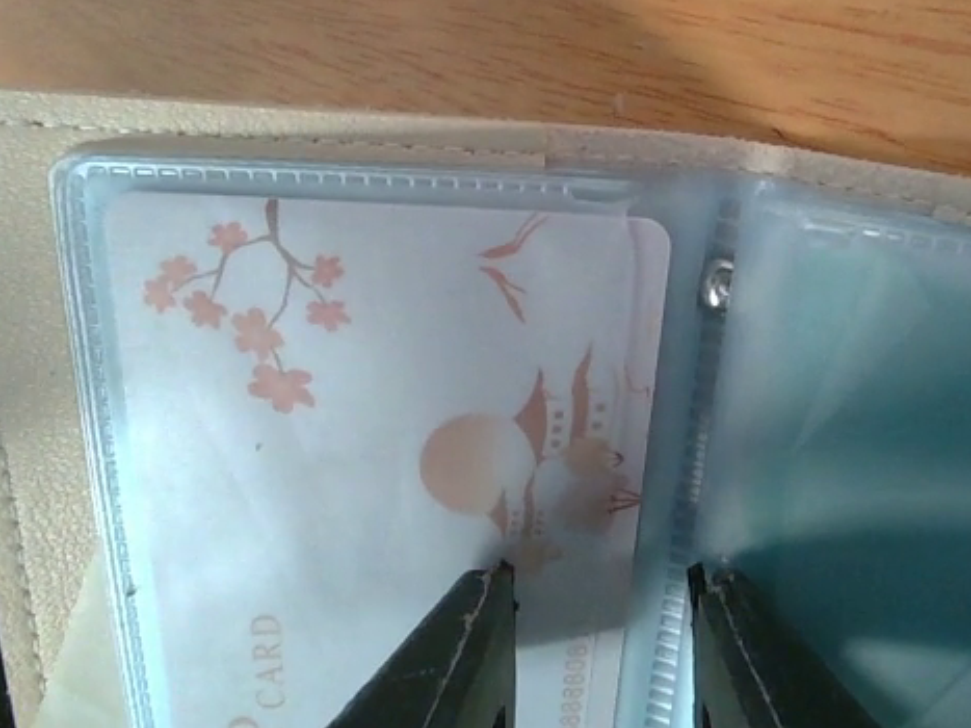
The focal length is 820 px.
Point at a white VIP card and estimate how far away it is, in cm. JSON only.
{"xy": [381, 400], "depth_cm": 8.5}
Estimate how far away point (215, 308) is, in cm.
8.0
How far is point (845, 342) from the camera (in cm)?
7.6
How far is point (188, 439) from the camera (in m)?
0.085
